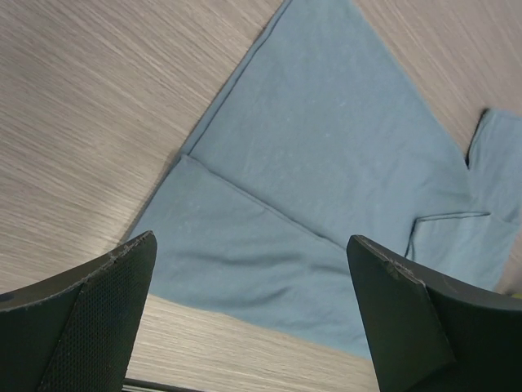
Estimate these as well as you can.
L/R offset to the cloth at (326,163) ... 0.080 m right
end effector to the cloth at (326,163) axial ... 0.185 m
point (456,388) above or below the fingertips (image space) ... below
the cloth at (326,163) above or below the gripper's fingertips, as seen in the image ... above
